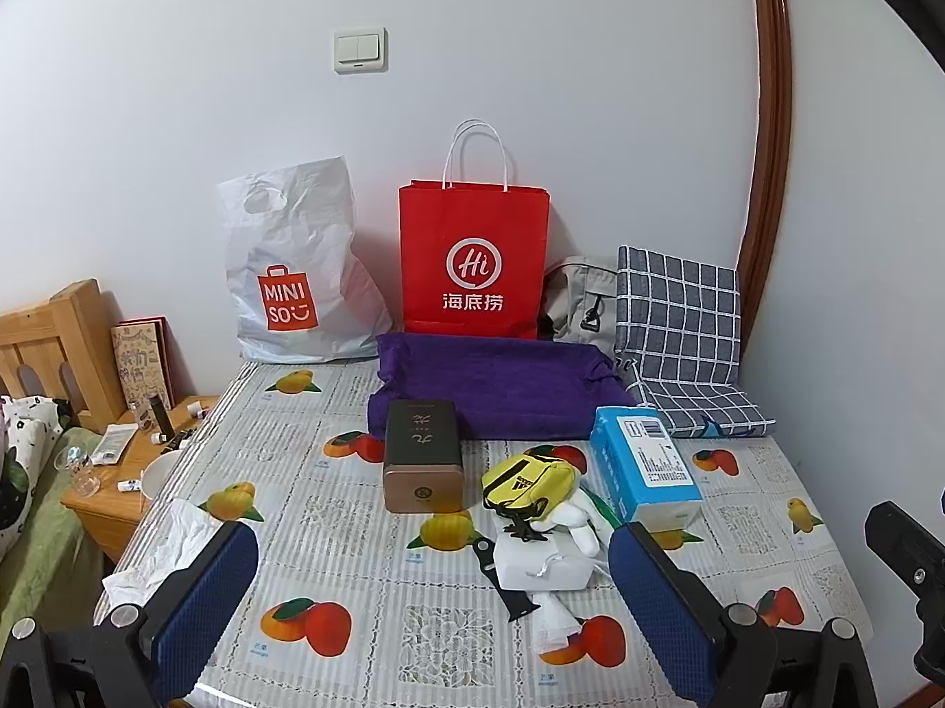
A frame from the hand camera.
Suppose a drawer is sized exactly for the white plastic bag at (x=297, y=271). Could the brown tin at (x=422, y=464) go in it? yes
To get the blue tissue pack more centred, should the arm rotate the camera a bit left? no
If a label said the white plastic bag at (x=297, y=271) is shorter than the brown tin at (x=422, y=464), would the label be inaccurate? yes
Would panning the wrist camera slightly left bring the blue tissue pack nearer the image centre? no
